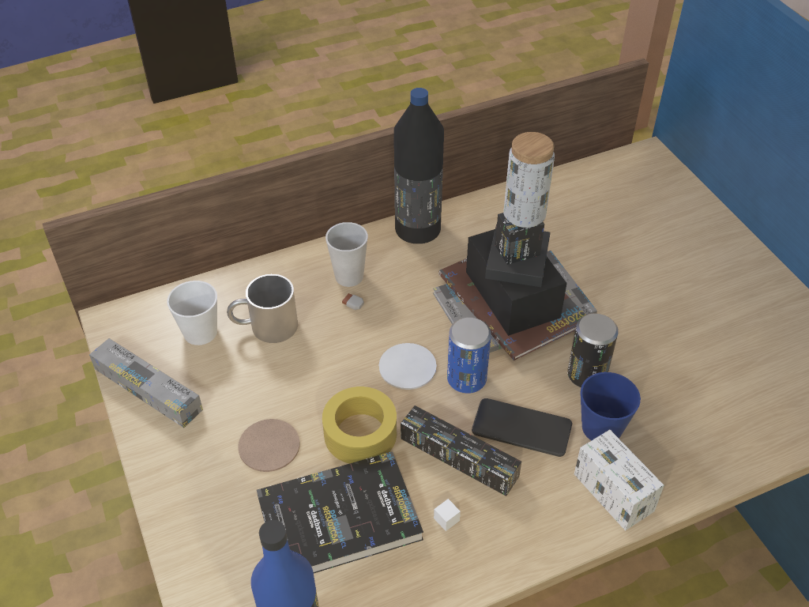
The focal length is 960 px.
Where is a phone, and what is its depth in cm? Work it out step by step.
Position in the image: (522, 427)
Edge pixels: (475, 415), (568, 438)
Apparent size = sqrt((568 - 475)**2 + (438 - 415)**2) = 96 px
Actual size ~ 15.0 cm
Depth = focal length * actual size / apparent size = 960 * 15.0 / 96 = 150.0 cm
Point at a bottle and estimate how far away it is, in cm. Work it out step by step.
Position in the image: (418, 171)
Edge pixels: (394, 165), (442, 165)
Apparent size = 442 - 394 = 48 px
Actual size ~ 8.5 cm
Depth = focal length * actual size / apparent size = 960 * 8.5 / 48 = 170.0 cm
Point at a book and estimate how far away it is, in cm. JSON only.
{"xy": [344, 512], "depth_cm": 139.7}
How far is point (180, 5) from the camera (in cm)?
302.5
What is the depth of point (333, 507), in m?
1.40
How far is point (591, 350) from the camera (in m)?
1.50
